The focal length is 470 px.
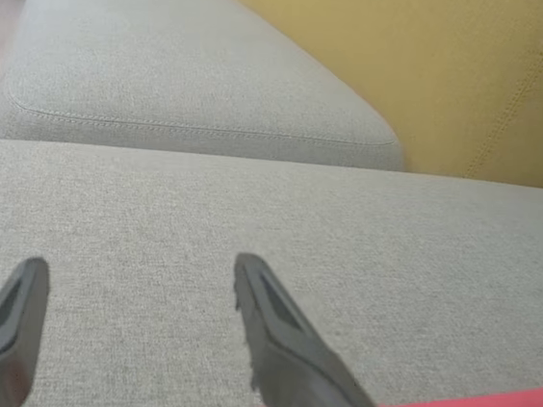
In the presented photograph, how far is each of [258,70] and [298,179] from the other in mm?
323

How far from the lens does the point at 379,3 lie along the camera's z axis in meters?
0.855

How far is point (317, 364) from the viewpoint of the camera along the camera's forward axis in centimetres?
7.7

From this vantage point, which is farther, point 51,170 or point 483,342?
point 51,170

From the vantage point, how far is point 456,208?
440 millimetres

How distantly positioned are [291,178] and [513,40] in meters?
0.381

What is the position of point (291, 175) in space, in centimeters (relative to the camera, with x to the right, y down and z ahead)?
(1.5, -2.4, 42.8)

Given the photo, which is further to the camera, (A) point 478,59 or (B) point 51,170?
(A) point 478,59

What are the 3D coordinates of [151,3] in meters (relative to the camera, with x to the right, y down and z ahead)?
(-0.230, -0.394, 0.910)

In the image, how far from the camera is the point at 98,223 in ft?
0.898

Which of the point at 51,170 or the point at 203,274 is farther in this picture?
the point at 51,170

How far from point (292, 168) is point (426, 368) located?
228 mm

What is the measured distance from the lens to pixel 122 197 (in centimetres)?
30.9

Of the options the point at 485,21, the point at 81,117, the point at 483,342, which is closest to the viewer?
the point at 483,342

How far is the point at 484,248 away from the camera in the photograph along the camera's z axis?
1.258ft

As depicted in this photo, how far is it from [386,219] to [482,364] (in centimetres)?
13.2

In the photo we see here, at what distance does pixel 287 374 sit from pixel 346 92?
72.6 cm

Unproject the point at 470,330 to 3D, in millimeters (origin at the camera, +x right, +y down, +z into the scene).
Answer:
(106, 71, 292)

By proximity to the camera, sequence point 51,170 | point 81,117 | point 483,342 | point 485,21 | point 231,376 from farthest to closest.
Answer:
1. point 485,21
2. point 81,117
3. point 51,170
4. point 483,342
5. point 231,376

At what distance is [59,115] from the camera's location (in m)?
0.497

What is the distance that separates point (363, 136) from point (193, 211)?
405 mm

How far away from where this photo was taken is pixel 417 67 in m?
0.762

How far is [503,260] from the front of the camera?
1.230 feet
